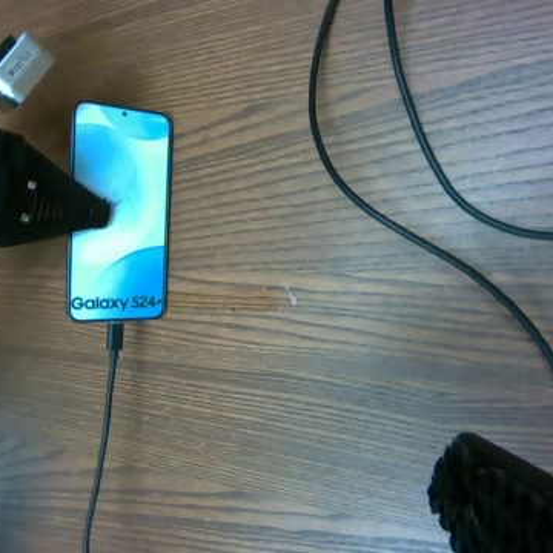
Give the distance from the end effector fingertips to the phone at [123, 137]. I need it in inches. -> 12.4 inches
